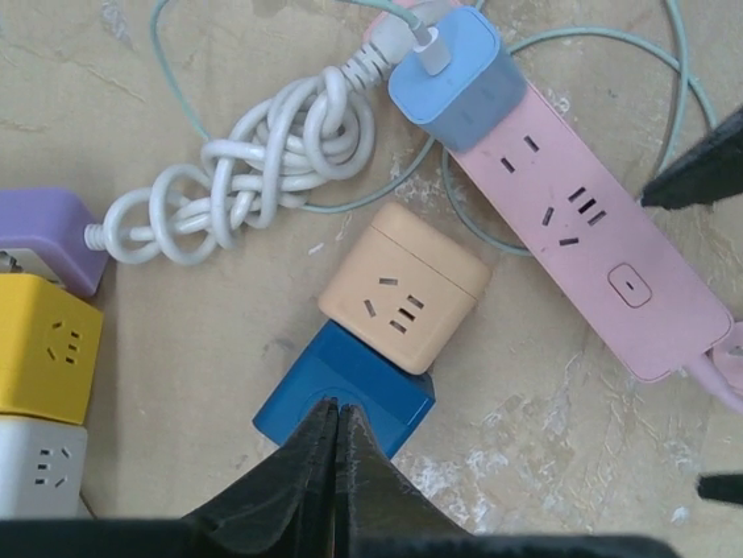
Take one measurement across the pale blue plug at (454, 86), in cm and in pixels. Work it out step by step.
Actual size ≈ 4.1 cm
Edges: (416, 125), (501, 40)
Size in pixels = sqrt((501 - 416)^2 + (125 - 40)^2) = 120 px
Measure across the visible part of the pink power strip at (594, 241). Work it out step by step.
Actual size ≈ 12.5 cm
Edges: (496, 127), (694, 358)
Size in pixels = sqrt((694 - 496)^2 + (358 - 127)^2) = 304 px
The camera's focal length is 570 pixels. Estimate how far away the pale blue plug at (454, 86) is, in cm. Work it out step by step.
Depth = focal length * actual size / size in pixels = 570 * 4.1 / 120 = 19.5 cm
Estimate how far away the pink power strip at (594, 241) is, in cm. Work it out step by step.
Depth = focal length * actual size / size in pixels = 570 * 12.5 / 304 = 23.4 cm
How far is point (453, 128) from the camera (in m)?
0.22
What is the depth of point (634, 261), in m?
0.23
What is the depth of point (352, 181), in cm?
29.4
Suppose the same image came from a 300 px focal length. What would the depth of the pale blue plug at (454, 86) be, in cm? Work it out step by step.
Depth = focal length * actual size / size in pixels = 300 * 4.1 / 120 = 10.2 cm
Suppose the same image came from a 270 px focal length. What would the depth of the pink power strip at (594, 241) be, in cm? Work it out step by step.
Depth = focal length * actual size / size in pixels = 270 * 12.5 / 304 = 11.1 cm
